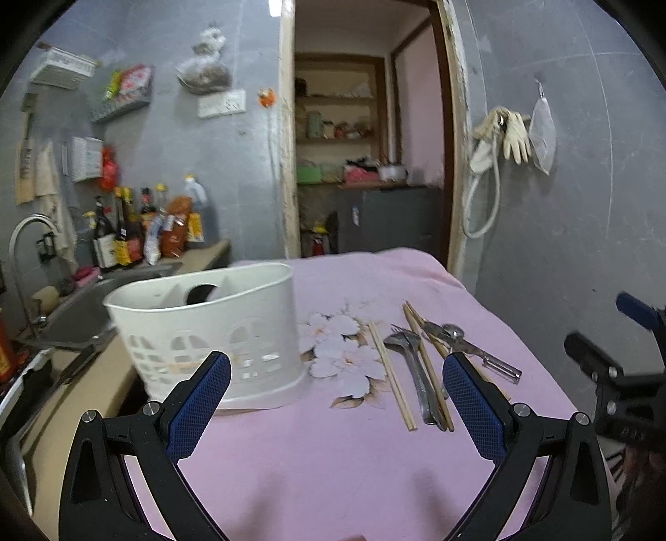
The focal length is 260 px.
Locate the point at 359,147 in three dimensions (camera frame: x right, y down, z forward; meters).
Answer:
(0.238, -1.098, 2.096)

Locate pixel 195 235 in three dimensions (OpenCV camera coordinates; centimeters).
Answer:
(-45.6, -12.0, 75.6)

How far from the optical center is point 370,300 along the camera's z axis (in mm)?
431

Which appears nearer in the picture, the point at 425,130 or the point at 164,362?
the point at 164,362

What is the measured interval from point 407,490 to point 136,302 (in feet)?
1.011

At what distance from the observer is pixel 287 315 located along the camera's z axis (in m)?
0.215

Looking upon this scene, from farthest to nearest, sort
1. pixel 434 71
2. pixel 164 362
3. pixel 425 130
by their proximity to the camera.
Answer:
pixel 425 130, pixel 434 71, pixel 164 362

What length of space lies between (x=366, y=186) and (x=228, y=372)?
4.544 ft

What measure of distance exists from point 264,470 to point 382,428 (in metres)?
0.113

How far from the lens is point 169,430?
0.054m

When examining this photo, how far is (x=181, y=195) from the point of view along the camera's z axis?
748 mm

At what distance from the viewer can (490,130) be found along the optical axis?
729 millimetres

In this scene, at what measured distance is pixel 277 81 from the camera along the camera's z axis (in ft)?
2.337

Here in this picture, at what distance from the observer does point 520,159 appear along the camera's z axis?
2.098 feet

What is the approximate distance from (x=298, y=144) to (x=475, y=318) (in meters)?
2.087

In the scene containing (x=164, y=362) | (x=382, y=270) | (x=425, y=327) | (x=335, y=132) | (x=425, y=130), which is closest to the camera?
(x=164, y=362)

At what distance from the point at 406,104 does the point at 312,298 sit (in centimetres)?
187.0

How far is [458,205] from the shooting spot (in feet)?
3.264

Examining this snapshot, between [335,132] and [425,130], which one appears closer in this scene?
[425,130]

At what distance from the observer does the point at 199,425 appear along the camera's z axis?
0.071m

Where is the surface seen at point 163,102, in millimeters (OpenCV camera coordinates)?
(-632, -639, 644)

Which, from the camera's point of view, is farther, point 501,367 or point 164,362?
point 501,367

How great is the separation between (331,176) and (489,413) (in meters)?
2.174
